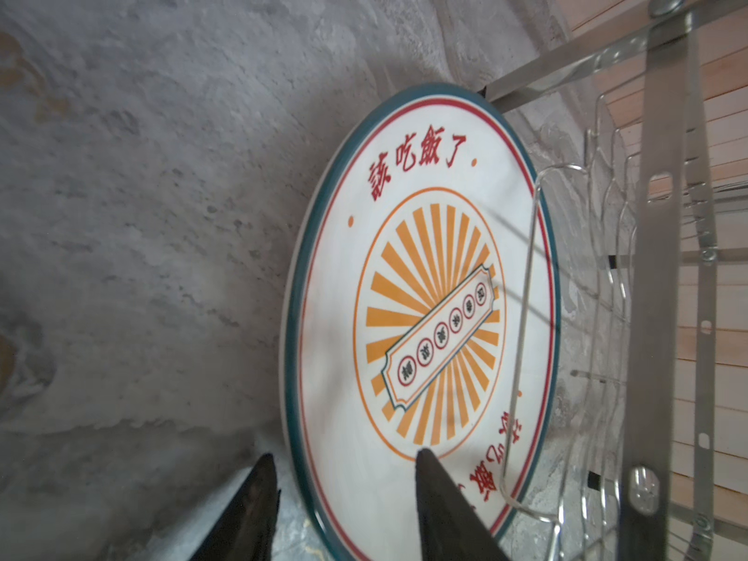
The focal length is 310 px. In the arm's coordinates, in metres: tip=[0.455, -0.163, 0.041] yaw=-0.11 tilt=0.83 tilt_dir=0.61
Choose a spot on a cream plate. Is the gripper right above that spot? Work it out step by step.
Cream plate: at (406, 283)
Where the gripper would land: (316, 445)
Gap right in the image ≈ 0.051 m
Gap up in the image ≈ 0.054 m
Image right, in the arm's axes = (cos(yaw), sin(yaw)) = (cos(-0.11), sin(-0.11)) = (0.994, -0.110)
Image up, in the arm's axes = (-sin(yaw), cos(yaw)) = (0.110, 0.994)
Move = gap right * image right + gap up * image up = 0.051 * (0.994, -0.110) + 0.054 * (0.110, 0.994) = (0.057, 0.048) m
New position = tip + move = (0.455, -0.163) + (0.057, 0.048) = (0.512, -0.115) m
Distance to move = sqrt(0.057^2 + 0.048^2) = 0.075 m
Lined up (within 0.02 m)? 0.075 >= 0.02, so no
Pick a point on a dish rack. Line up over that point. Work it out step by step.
Dish rack: at (646, 193)
Where the gripper would land: (316, 445)
Gap right in the image ≈ 0.094 m
Gap up in the image ≈ 0.083 m
Image right, in the arm's axes = (cos(yaw), sin(yaw)) = (cos(-0.11), sin(-0.11)) = (0.994, -0.110)
Image up, in the arm's axes = (-sin(yaw), cos(yaw)) = (0.110, 0.994)
Move = gap right * image right + gap up * image up = 0.094 * (0.994, -0.110) + 0.083 * (0.110, 0.994) = (0.103, 0.072) m
New position = tip + move = (0.455, -0.163) + (0.103, 0.072) = (0.558, -0.091) m
Distance to move = sqrt(0.103^2 + 0.072^2) = 0.126 m
Already lined up (within 0.02 m)? 0.126 >= 0.02, so no
